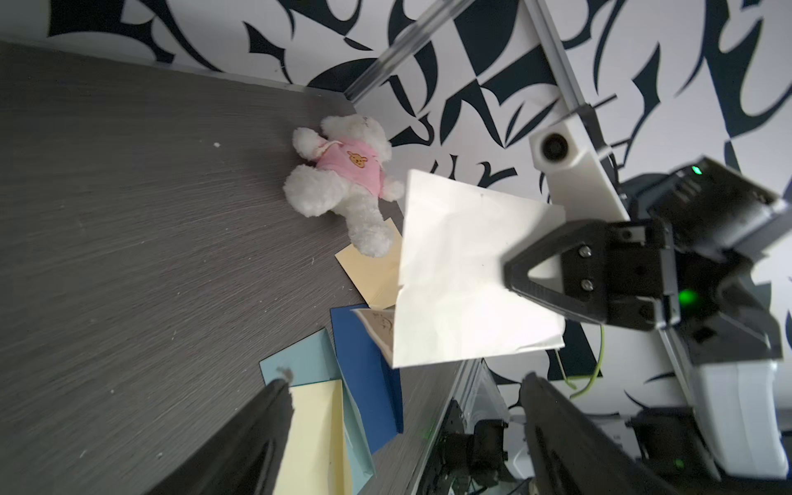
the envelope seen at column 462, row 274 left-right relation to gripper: right
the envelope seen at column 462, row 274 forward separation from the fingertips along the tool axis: 6.8 centimetres
